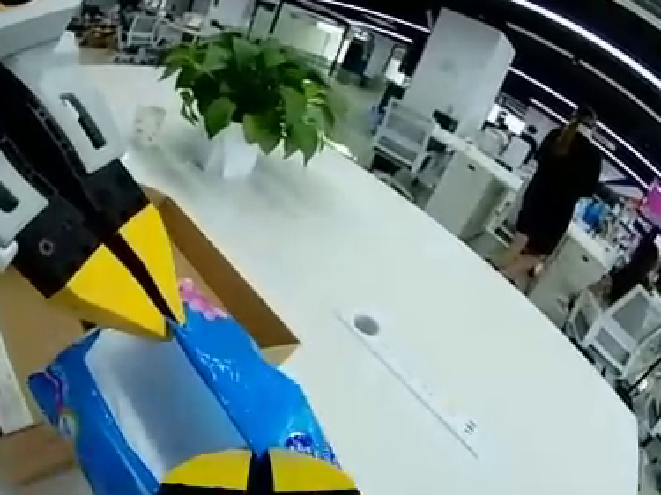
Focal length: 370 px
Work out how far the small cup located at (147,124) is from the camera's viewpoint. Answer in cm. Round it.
Maybe 72 centimeters.

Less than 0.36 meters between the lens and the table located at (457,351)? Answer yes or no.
No

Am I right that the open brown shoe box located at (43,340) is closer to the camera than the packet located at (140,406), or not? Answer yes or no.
No

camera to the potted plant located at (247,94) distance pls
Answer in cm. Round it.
Roughly 62 centimeters from the viewpoint.

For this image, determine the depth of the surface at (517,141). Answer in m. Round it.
4.91 meters, roughly.

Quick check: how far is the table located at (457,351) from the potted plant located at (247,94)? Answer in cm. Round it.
About 57 centimeters, straight-line.

